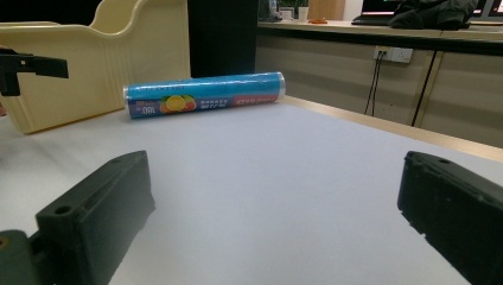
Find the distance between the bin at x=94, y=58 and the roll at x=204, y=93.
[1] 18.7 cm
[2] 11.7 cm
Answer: [1]
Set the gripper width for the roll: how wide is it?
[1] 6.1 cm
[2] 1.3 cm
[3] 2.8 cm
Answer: [1]
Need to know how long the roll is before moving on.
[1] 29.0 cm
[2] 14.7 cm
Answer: [1]
